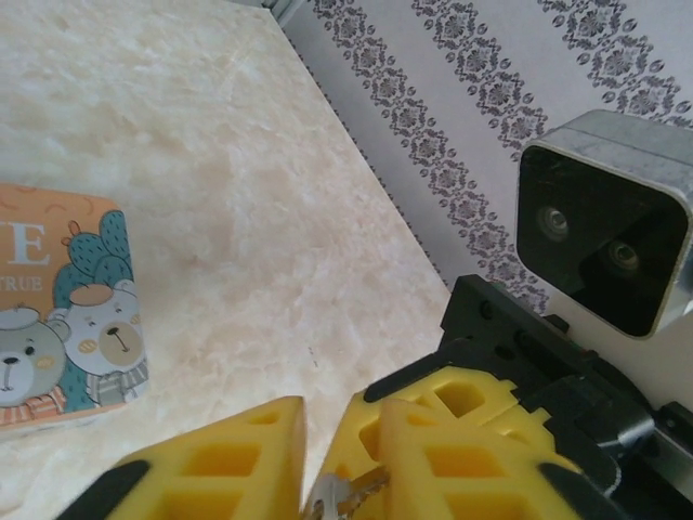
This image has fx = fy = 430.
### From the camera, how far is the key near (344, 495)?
About 9.6 centimetres

